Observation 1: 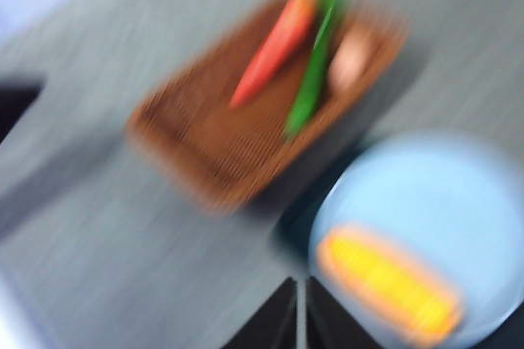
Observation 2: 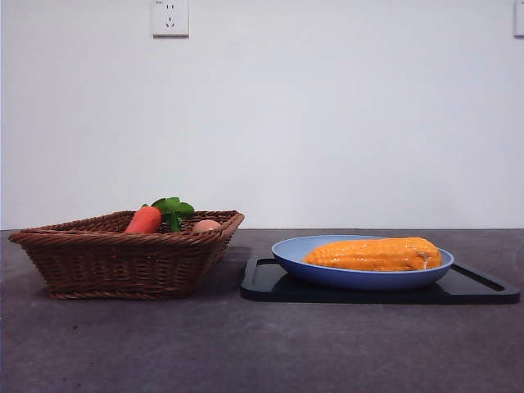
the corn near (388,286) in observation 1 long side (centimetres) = 14.1
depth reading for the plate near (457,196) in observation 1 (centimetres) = 46.1
